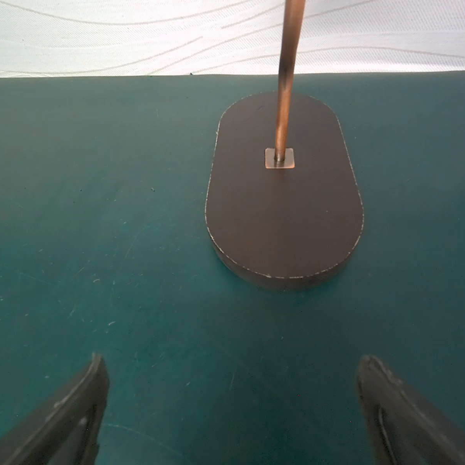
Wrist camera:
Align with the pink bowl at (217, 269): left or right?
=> No pink bowl visible
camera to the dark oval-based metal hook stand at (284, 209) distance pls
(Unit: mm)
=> 209 mm
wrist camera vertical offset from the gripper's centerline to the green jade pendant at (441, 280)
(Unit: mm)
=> Not in the image
